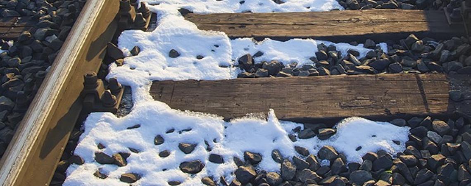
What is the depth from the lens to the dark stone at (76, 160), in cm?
336.1
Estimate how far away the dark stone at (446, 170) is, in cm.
318.0
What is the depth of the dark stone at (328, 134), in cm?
351.4
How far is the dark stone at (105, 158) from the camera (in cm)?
338.1
